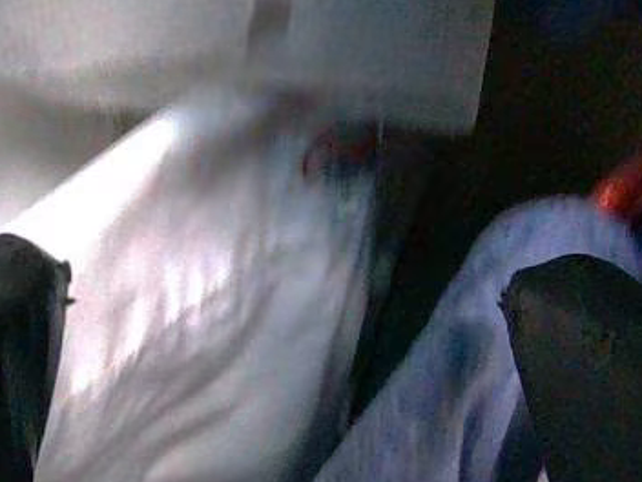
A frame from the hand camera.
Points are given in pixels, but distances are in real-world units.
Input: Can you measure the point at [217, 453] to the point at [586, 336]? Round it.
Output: Just about 0.20 m.
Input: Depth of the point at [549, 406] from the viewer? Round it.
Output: The depth is 0.09 m.
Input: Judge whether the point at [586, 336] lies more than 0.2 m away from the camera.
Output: no
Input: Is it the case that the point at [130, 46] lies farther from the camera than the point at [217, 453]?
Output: no
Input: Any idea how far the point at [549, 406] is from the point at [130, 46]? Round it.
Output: ~0.11 m
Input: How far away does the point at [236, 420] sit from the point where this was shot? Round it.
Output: The camera is 0.26 m from the point at [236, 420].
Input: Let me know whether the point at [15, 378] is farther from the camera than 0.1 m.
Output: no
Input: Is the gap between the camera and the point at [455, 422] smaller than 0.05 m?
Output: no
